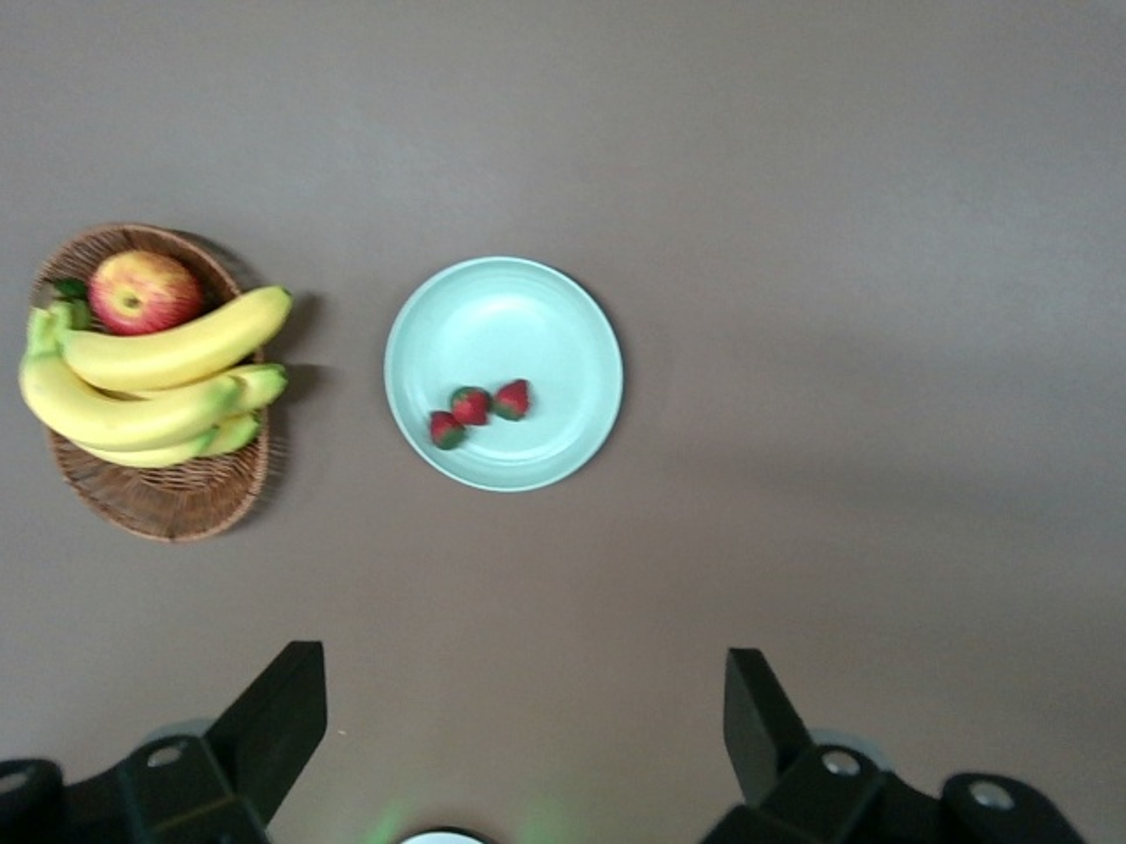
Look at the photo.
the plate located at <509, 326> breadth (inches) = 8
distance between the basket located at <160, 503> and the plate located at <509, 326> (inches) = 15
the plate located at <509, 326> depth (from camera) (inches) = 23
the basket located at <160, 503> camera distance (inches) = 25
